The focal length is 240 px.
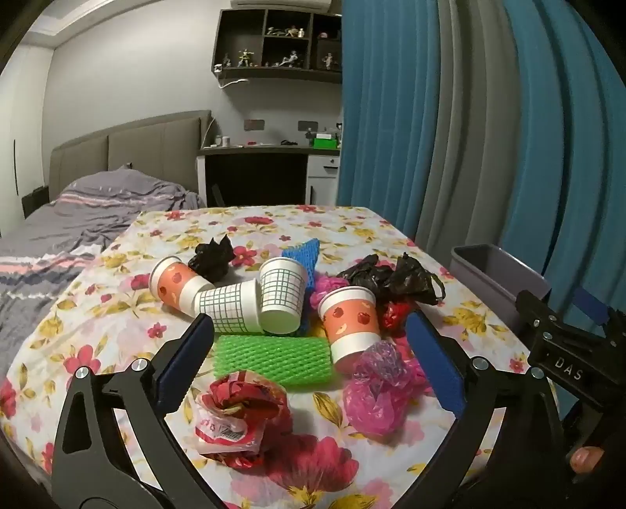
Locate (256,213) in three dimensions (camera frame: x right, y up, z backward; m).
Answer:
(-0.167, 0.114, -0.728)

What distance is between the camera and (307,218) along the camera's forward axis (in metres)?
0.710

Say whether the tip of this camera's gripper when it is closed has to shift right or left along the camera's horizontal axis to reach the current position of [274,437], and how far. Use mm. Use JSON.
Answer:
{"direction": "left", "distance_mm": 28}

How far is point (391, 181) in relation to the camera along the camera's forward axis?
2.938ft

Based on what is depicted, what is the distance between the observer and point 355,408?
0.170 m

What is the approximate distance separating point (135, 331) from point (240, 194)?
1612mm

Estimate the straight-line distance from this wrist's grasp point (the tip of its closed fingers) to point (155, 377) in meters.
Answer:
0.088

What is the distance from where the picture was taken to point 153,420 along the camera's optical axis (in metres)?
0.041

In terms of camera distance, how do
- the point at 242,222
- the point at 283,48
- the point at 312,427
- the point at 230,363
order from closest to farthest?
the point at 312,427 → the point at 230,363 → the point at 242,222 → the point at 283,48

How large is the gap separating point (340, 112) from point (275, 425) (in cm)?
223.9

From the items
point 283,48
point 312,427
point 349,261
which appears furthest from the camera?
point 283,48

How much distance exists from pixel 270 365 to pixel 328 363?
0.057 metres

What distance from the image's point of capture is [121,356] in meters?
0.216

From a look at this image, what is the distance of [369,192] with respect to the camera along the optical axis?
112.3cm

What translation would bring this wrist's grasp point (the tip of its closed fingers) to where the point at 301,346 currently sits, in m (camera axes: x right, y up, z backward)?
(-0.008, -0.064, -0.100)

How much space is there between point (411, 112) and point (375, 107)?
0.320 m

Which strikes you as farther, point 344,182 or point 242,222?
point 344,182

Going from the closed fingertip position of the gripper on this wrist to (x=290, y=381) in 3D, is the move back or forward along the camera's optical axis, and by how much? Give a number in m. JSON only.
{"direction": "forward", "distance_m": 0.075}

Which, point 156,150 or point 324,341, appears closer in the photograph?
point 324,341

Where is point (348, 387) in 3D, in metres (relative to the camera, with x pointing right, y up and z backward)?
(0.035, -0.129, -0.195)

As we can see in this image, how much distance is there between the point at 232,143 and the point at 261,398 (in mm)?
2043

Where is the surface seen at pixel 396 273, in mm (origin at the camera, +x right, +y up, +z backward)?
(109, -29, -285)

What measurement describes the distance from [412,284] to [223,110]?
2024 mm

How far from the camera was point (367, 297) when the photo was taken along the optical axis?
0.256 metres

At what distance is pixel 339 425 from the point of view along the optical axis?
0.603 feet

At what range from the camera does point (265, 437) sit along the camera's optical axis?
140 mm

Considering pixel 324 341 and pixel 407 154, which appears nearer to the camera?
pixel 324 341
